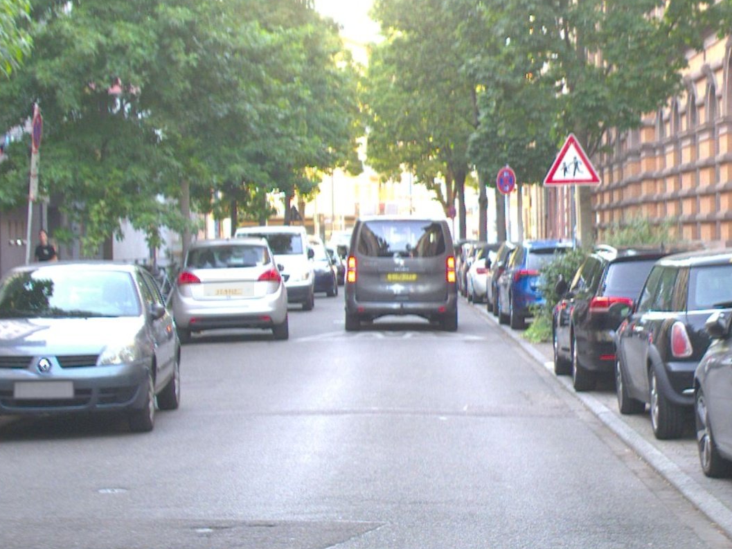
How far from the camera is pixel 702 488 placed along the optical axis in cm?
1482

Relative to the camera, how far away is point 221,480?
1571 cm

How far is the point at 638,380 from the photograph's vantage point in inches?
822

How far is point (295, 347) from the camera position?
32.8 metres

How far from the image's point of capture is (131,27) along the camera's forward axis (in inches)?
1428

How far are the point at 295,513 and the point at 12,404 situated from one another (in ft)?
19.3

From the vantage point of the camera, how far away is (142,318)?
20.2 metres

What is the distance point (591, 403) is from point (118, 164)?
1578cm

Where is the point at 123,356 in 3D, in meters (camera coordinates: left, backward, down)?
(1.98, -19.47, 0.66)

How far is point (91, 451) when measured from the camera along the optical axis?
59.6ft

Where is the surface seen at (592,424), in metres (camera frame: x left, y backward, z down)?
(-1.92, -20.08, 1.26)

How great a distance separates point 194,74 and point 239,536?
23882 mm

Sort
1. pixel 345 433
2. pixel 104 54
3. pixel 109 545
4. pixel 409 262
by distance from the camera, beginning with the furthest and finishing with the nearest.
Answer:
pixel 409 262
pixel 104 54
pixel 345 433
pixel 109 545

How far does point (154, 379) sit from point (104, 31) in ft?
53.3

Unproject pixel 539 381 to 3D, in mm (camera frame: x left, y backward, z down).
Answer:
(-1846, -25270, 1136)

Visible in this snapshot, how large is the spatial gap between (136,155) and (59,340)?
57.2 ft

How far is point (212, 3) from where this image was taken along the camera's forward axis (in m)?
36.5

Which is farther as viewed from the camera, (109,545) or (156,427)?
(156,427)

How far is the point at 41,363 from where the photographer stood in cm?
1931

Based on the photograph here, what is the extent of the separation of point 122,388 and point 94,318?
1.06 metres

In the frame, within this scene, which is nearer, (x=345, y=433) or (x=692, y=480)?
(x=692, y=480)

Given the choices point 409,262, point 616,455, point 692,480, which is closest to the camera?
point 692,480

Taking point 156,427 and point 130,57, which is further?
point 130,57
